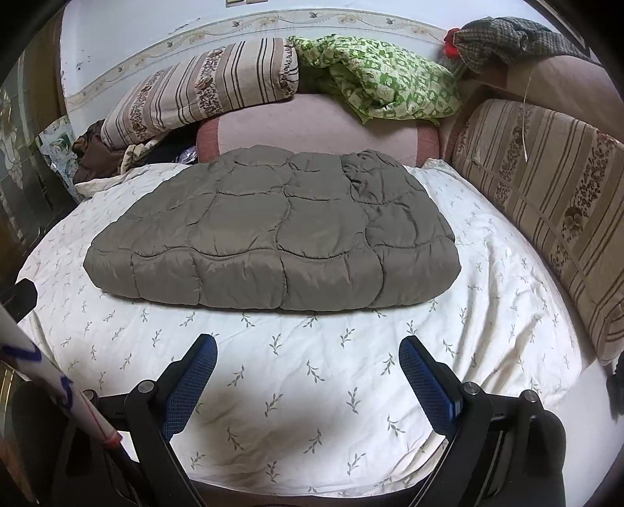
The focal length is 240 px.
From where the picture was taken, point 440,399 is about 2.6 in away.
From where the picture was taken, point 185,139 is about 27.4 in away.
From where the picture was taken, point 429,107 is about 20.5 in away.
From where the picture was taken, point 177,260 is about 9.3 in away.
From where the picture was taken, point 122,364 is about 8.7 in away.
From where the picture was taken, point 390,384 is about 8.4 in away.
